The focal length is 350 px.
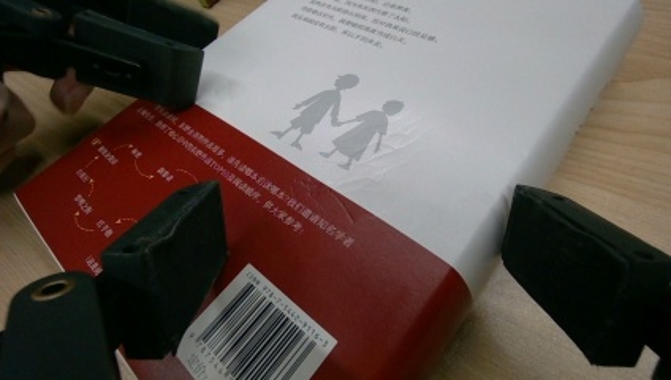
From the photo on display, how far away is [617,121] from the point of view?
0.149 meters

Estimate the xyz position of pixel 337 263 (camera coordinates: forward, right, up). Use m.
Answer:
(0.094, 0.001, -0.020)

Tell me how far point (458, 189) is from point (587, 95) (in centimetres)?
5.9

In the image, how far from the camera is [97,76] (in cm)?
12.2

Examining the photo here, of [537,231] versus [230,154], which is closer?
[537,231]

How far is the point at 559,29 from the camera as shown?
0.118 meters

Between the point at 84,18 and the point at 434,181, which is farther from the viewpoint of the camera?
the point at 84,18

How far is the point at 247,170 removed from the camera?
11.8 centimetres

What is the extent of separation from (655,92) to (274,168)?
0.173m

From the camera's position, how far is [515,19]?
12.8 cm

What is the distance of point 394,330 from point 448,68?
0.094 metres

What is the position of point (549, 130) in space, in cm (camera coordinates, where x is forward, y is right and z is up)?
(9.9, 6.3, 1.7)

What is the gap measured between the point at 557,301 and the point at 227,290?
3.00 inches

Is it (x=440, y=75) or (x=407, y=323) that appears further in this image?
(x=440, y=75)

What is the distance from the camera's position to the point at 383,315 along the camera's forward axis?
86 millimetres

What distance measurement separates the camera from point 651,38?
0.562ft

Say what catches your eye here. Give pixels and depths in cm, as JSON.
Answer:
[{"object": "barcode", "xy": [261, 333], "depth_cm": 8.9}]

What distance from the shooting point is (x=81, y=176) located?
13.2 centimetres
